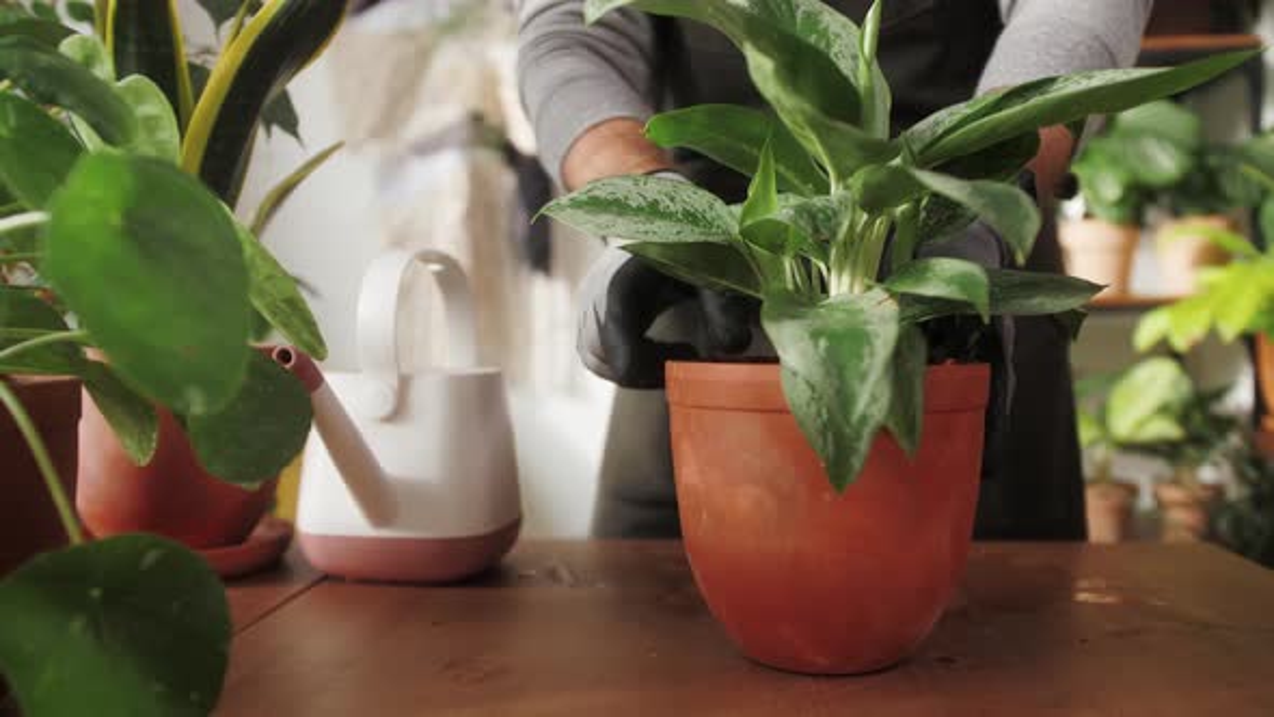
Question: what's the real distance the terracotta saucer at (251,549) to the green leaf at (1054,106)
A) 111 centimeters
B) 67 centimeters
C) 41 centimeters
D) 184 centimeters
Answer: B)

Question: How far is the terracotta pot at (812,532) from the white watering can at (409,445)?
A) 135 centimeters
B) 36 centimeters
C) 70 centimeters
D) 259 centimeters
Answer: B)

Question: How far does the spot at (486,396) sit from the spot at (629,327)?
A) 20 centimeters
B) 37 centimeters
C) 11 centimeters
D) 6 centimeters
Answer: A)

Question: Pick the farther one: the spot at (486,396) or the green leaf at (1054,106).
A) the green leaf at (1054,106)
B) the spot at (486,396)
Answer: B)

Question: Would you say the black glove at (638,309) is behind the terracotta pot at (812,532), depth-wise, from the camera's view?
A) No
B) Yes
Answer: B)

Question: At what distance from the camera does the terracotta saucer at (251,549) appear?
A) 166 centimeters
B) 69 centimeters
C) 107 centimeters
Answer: C)

